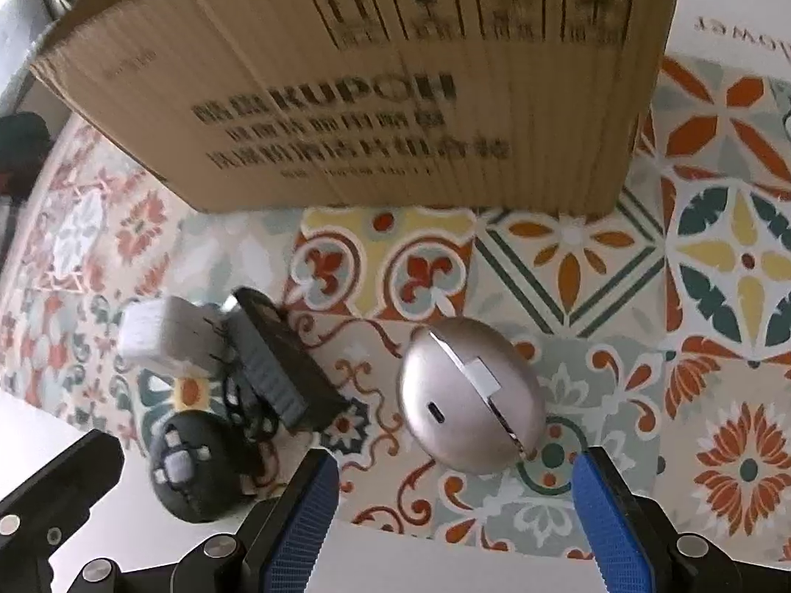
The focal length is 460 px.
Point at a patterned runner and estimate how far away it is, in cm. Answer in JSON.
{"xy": [780, 313], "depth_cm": 17.8}
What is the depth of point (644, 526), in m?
0.082
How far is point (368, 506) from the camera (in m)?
0.184
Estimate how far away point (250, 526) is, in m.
0.082
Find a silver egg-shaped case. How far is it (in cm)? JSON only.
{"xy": [466, 398], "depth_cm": 16.0}
